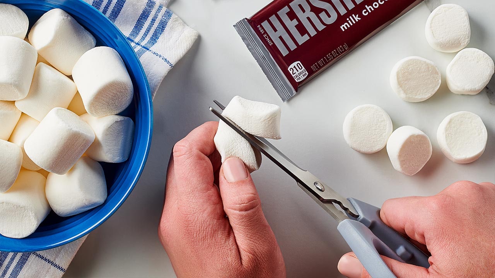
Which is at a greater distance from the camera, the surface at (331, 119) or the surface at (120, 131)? The surface at (331, 119)
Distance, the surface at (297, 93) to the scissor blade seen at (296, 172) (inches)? 3.3 inches
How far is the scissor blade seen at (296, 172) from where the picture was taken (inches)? 11.9 inches
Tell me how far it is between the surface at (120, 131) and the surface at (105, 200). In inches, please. 1.8 inches
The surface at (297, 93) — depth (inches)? 14.4 inches
